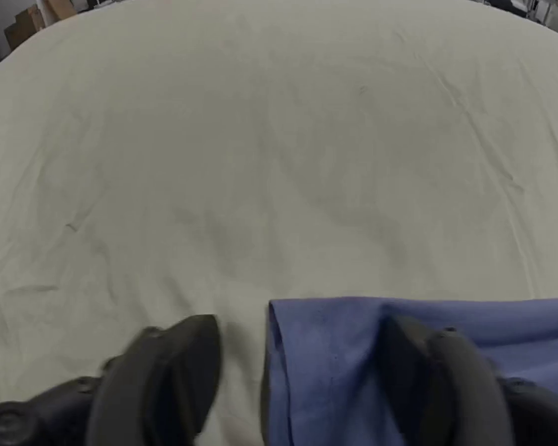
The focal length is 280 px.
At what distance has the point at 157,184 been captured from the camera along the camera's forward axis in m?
0.170

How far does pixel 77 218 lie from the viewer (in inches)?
6.22

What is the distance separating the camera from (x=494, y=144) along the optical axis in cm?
17.9

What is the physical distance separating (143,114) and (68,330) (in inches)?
7.00

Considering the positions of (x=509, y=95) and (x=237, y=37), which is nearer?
(x=509, y=95)

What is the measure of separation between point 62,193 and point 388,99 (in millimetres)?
271

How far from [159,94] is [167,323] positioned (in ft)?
0.677

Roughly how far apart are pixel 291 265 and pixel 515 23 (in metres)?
0.905

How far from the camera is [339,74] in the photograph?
23.5 cm

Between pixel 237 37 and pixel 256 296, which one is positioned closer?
pixel 256 296

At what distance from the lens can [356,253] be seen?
0.140 m

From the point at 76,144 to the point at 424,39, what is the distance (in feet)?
1.421

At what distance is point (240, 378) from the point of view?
11.2 centimetres

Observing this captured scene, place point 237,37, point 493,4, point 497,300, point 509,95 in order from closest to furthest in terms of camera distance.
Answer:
point 497,300, point 509,95, point 237,37, point 493,4

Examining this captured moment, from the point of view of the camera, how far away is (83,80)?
0.273 metres

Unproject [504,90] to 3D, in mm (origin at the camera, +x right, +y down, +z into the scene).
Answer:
(257, -147, 228)

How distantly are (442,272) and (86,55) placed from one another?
1.726ft

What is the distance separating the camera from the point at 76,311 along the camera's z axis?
12.5 centimetres

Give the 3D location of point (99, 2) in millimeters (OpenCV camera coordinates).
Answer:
(-3315, -3750, 3276)

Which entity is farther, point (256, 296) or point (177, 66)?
point (177, 66)

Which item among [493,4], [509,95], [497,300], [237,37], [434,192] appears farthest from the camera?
[493,4]

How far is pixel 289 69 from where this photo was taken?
24.3 centimetres

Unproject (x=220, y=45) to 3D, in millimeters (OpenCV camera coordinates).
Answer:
(-74, -208, 287)
